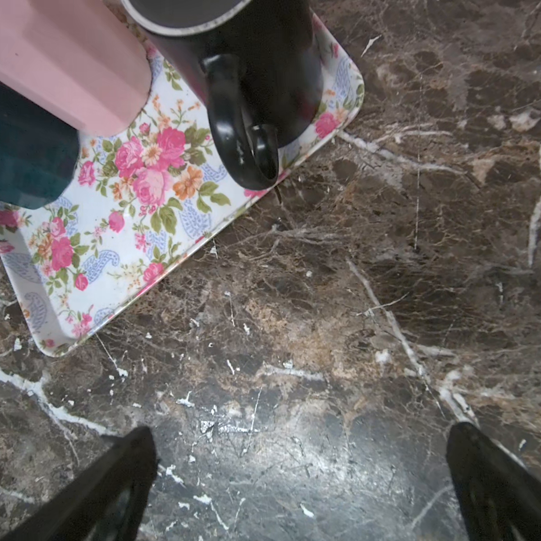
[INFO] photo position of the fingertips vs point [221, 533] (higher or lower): higher
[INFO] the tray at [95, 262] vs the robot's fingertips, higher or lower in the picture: higher
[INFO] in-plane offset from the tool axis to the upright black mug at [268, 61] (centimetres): left: 1.5, then up: 10.5
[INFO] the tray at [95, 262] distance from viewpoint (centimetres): 24.0
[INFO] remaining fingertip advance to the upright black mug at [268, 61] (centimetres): 11.0
